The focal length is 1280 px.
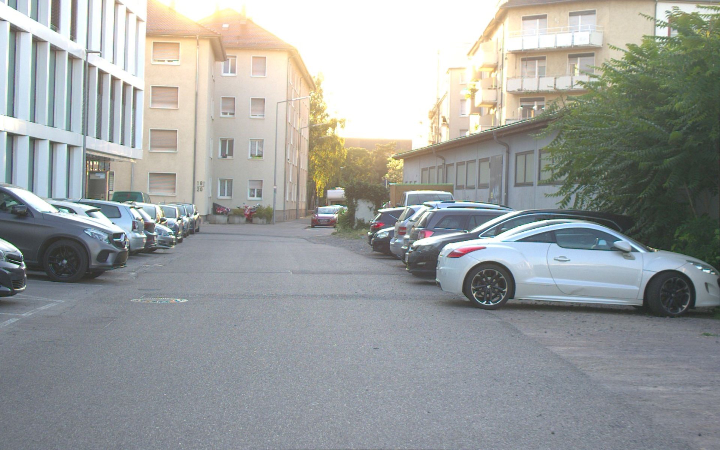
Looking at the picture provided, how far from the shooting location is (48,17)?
45132 mm

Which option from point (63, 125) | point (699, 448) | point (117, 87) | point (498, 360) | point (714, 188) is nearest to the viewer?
point (699, 448)

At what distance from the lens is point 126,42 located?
5837cm

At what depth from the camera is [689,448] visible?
7.99 metres

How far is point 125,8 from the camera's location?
56053mm

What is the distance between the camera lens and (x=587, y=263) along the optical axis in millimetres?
18553

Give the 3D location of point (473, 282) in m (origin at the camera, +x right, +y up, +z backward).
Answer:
(1.68, -0.90, -18.70)

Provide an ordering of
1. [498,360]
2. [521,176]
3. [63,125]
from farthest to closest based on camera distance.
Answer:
[63,125] > [521,176] > [498,360]

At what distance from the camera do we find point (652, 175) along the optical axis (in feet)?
75.0

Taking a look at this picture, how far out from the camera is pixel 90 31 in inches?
1991

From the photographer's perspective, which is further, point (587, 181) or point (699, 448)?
point (587, 181)

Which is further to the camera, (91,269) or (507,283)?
(91,269)

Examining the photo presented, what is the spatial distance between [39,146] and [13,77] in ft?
11.6

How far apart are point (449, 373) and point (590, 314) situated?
7104mm

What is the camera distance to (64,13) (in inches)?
1785

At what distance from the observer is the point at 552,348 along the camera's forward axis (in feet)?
44.1

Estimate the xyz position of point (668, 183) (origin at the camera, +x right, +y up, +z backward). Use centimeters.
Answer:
(516, 62, -2135)

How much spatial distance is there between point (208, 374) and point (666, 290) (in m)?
9.33

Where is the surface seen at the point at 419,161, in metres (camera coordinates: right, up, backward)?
(3.06, 2.89, -63.07)

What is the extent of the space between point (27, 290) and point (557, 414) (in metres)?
10.5

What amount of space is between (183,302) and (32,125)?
24.6 meters

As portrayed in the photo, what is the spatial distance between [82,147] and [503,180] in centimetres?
1746

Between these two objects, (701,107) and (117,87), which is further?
(117,87)
